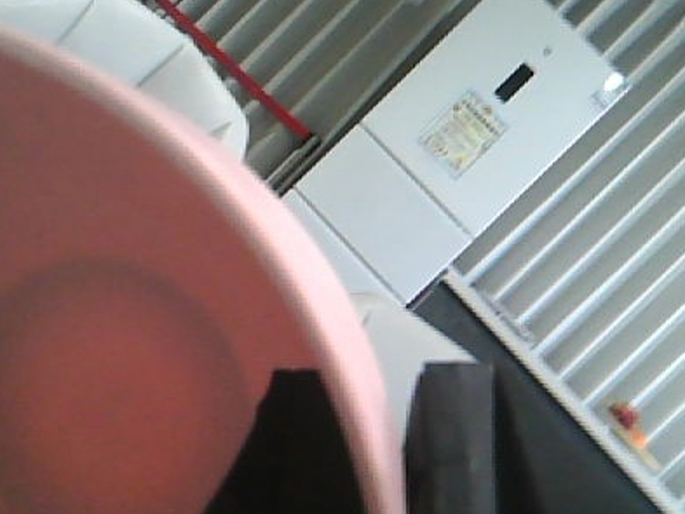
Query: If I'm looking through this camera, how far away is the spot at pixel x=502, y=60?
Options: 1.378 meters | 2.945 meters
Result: 2.945 meters
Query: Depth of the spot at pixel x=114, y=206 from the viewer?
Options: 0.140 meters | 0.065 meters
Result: 0.140 meters
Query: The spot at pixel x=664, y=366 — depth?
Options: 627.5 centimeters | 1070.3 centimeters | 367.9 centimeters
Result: 367.9 centimeters
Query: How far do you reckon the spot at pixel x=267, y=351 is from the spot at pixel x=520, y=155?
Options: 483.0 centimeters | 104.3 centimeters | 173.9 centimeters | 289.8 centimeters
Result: 289.8 centimeters
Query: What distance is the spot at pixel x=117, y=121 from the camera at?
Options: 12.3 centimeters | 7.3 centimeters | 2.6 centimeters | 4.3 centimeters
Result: 12.3 centimeters
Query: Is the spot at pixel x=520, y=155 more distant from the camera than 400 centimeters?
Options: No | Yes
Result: No
